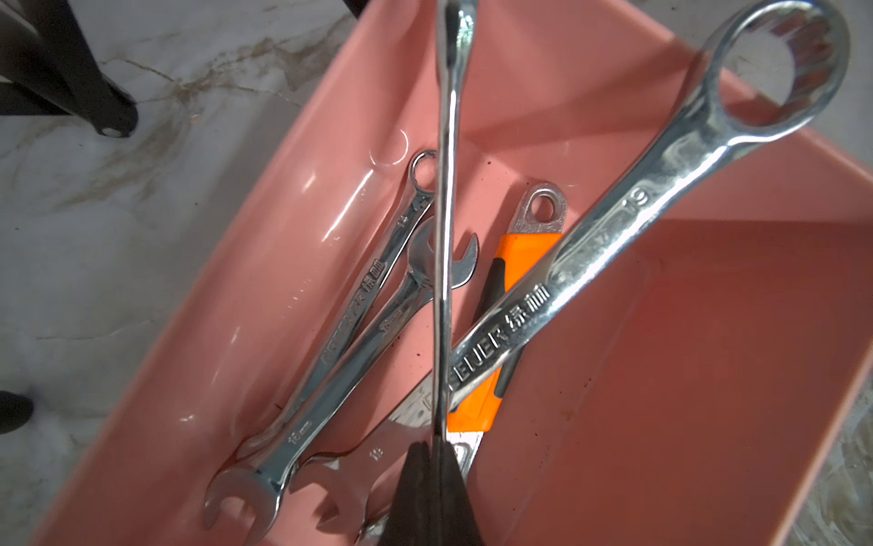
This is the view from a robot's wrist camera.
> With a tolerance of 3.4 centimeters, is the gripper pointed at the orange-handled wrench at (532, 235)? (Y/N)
N
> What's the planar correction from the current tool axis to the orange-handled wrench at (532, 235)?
4.7 centimeters right / 4.2 centimeters up
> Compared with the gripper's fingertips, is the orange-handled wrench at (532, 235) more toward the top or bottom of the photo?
top
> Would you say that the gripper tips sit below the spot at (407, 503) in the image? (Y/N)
N
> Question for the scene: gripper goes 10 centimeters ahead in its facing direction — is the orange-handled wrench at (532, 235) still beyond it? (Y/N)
N
